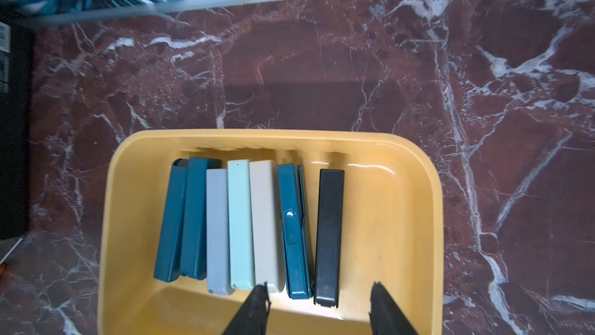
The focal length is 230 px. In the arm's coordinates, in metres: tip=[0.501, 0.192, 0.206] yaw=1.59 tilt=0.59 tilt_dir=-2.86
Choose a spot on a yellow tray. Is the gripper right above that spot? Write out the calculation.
Yellow tray: at (163, 322)
Going straight down, the gripper lands at: (345, 226)
Offset right in the image ≈ -0.238 m
Offset up in the image ≈ -0.123 m
Image right, in the arm's axes = (cos(yaw), sin(yaw)) = (cos(1.59), sin(1.59)) = (-0.019, 1.000)
Image up, in the arm's axes = (-sin(yaw), cos(yaw)) = (-1.000, -0.019)
Move = offset right · image right + offset up · image up = -0.238 · (-0.019, 1.000) + (-0.123) · (-1.000, -0.019) = (0.128, -0.236) m
Goal = tip + move = (0.501, 0.192) + (0.128, -0.236) = (0.629, -0.044) m
Distance to move = √(0.128² + (-0.236)²) = 0.268 m
Lined up (within 0.02 m)? 0.268 ≥ 0.02, so no
